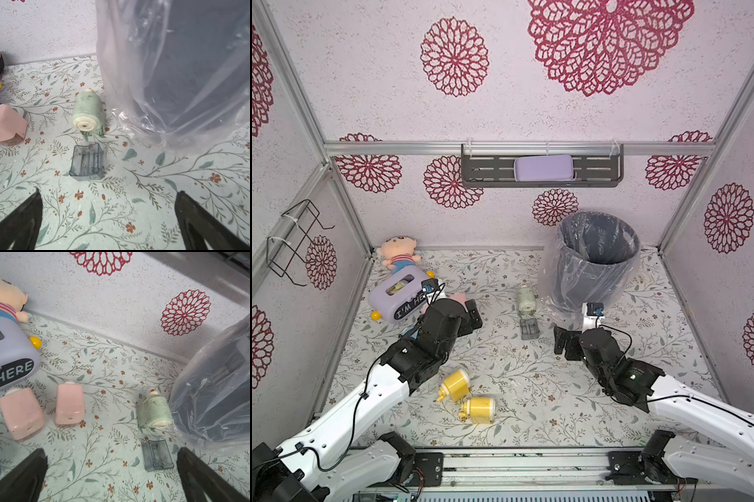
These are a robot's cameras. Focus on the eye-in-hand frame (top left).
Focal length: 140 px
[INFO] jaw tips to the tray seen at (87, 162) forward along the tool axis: 7 inches
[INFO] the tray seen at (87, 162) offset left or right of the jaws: left by 2 inches
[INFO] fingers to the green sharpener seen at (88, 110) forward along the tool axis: 7 inches
